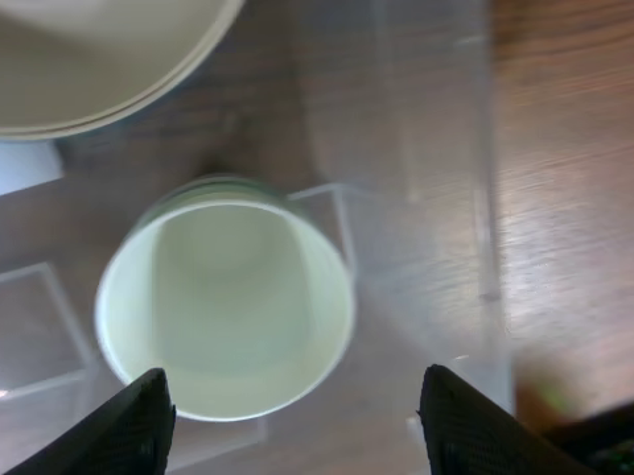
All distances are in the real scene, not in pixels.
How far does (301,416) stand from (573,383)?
0.231 metres

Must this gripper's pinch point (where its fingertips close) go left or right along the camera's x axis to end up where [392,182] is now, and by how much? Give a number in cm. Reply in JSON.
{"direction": "right", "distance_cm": 5.2}

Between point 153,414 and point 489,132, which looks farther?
point 489,132

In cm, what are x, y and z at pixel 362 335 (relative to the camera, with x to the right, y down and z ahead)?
(3.1, 6.9, 30.0)

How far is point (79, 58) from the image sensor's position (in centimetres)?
19.9

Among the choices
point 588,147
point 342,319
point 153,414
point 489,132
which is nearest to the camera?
point 153,414

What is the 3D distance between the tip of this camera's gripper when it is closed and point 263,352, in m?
0.068

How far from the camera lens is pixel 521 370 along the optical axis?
0.344 meters

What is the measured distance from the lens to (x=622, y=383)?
37.5 centimetres

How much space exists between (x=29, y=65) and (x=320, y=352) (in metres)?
0.182

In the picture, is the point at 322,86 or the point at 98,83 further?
the point at 322,86

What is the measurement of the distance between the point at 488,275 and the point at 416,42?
0.164 metres

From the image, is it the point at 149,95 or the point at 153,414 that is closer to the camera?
the point at 153,414

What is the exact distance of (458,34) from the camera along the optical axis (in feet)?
0.831

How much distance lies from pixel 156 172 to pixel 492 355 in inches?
10.81

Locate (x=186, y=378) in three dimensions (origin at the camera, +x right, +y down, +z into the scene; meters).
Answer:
(-0.045, 0.049, 0.147)

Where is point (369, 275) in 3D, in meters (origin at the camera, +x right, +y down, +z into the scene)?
(0.034, 0.025, 0.287)

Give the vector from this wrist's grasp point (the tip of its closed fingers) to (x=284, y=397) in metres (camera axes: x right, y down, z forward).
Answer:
(-0.007, 0.021, 0.052)

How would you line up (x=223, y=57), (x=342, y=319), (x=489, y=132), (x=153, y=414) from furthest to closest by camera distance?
1. (x=489, y=132)
2. (x=223, y=57)
3. (x=342, y=319)
4. (x=153, y=414)

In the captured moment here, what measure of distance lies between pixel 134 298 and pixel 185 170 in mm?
115

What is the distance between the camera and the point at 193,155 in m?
0.238

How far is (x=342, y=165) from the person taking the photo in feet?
0.855

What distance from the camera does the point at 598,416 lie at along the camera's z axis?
0.381 m

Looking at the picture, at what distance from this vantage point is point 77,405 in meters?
0.266

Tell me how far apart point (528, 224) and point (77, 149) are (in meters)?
0.290

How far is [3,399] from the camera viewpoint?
0.254 meters

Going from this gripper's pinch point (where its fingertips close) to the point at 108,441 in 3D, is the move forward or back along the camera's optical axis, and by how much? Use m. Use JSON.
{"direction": "back", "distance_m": 0.031}
